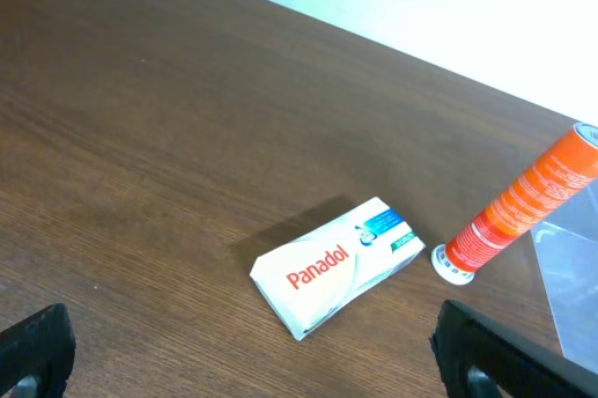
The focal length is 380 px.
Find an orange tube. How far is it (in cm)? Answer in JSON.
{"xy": [587, 150], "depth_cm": 19.7}
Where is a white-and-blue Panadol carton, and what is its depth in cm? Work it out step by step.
Location: (311, 275)
Edges: (315, 230), (360, 293)
Span in the image = √((360 − 315)² + (293 − 230)²) = 77 px
True span ≈ 4.9 cm
Distance = focal length × true span / span in the image = 380 × 4.9 / 77 = 24.2 cm
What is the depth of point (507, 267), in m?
0.314
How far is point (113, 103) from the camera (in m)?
0.334
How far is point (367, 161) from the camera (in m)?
0.365
